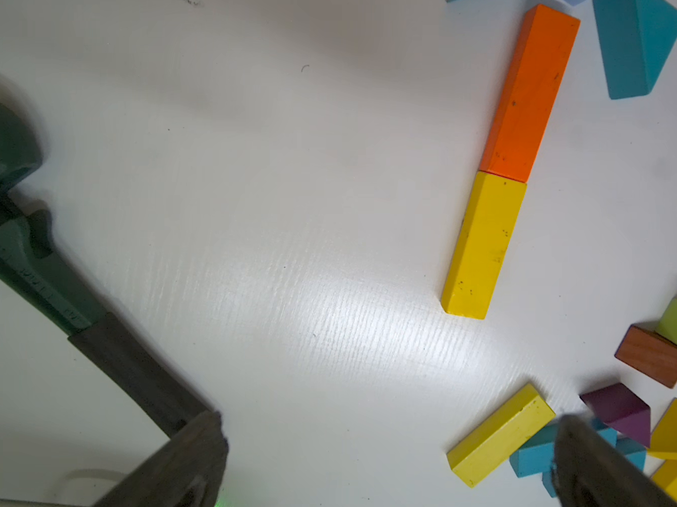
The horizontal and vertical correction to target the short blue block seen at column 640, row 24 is 13.6 centimeters to the right and 10.3 centimeters up.
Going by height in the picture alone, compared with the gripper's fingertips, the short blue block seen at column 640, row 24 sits higher.
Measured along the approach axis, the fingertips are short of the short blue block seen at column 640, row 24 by 15.0 centimeters.
